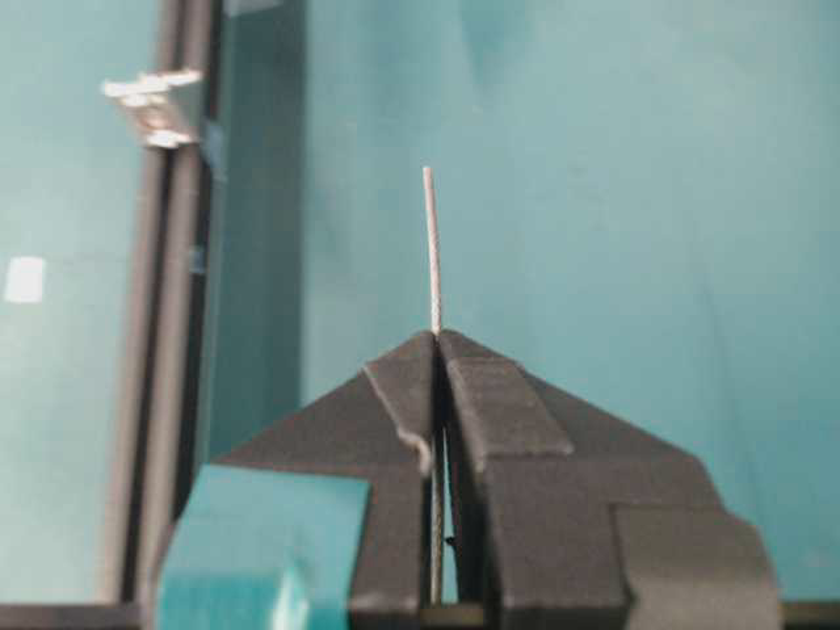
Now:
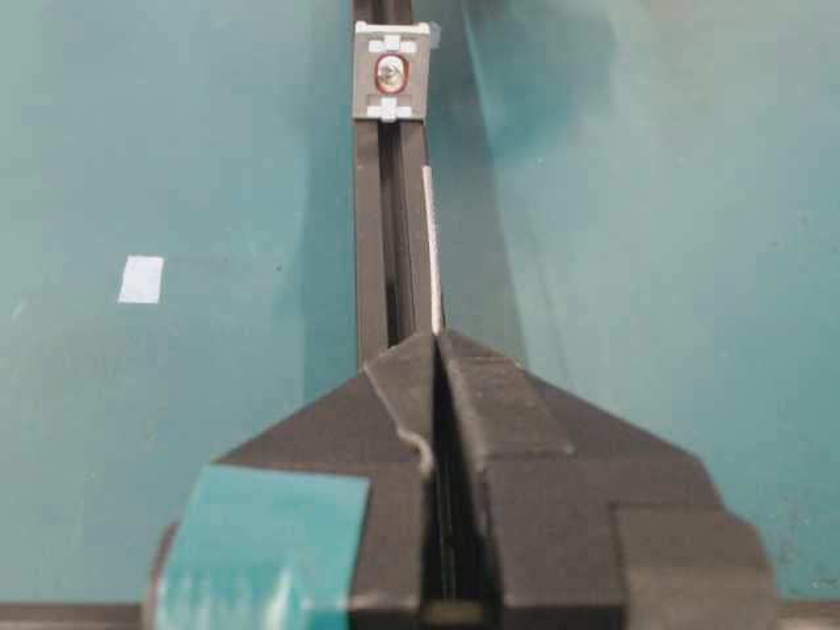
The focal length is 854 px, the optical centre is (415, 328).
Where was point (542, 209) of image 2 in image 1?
[341, 176]
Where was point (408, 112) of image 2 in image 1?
[184, 138]
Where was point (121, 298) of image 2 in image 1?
[8, 297]
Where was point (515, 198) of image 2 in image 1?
[320, 168]
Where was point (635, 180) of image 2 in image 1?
[430, 134]
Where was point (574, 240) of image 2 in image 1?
[362, 206]
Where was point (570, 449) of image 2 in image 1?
on the gripper
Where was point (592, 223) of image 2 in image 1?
[381, 187]
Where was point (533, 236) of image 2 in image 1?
[328, 206]
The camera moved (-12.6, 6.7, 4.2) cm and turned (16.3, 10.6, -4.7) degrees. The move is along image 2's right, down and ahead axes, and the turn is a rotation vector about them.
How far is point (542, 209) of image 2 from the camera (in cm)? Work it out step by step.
Match in image 1: (341, 176)
Lens distortion: small
Without the rotation = (341, 176) rotated by (-16.3, -10.6, 4.7) degrees = (181, 408)
Parallax in x = 181 - 542 = -361 px
Pixels from centre = 181 - 415 = -234 px
Depth = (focal length × move right - pixels from centre × move ahead) / parallax = (854 × (-12.6) - (-234) × 4.2) / (-361) = (-10760.4 - (-982.8)) / (-361) = -9777.6 / (-361) = 27.1 cm
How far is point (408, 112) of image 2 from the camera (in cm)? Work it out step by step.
Match in image 1: (184, 138)
Lens distortion: small
Without the rotation = (184, 138) rotated by (-16.3, -10.6, 4.7) degrees = (19, 354)
Parallax in x = 19 - 408 = -389 px
Pixels from centre = 19 - 415 = -396 px
Depth = (focal length × move right - pixels from centre × move ahead) / parallax = (854 × (-12.6) - (-396) × 4.2) / (-389) = (-10760.4 - (-1663.2)) / (-389) = -9097.2 / (-389) = 23.4 cm
